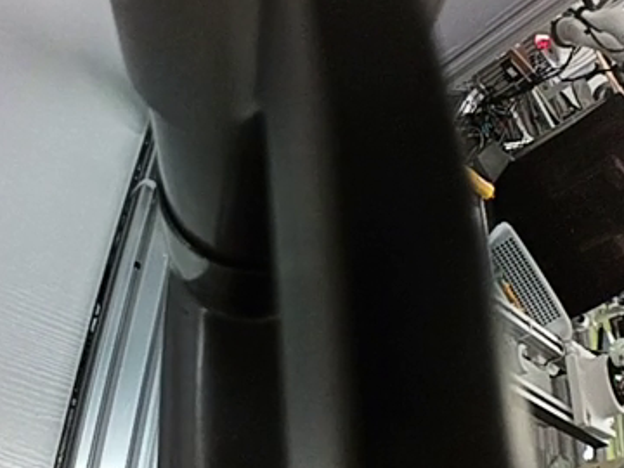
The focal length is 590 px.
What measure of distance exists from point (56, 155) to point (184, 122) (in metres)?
0.470

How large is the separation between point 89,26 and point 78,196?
0.218 metres

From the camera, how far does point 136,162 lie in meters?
0.543

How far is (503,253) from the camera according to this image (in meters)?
1.380

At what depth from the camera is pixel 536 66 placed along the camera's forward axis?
2.467m

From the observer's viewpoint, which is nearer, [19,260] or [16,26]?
[19,260]

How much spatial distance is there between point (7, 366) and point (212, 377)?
36.4cm

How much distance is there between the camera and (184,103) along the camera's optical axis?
6.1 centimetres

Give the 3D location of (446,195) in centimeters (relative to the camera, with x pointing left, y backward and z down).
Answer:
(-1.0, -4.2, -0.3)

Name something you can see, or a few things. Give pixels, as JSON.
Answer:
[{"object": "dark pipe", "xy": [302, 269]}]

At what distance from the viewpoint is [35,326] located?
40.3cm

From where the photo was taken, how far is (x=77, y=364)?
41.4cm

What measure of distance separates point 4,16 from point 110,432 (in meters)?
0.409

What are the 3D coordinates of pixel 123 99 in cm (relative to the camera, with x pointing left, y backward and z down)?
(18.9, -56.6, -13.7)

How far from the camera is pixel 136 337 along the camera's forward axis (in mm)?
450

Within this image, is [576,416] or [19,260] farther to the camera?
[576,416]

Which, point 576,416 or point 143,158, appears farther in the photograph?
point 576,416

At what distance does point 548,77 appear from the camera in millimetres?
2396
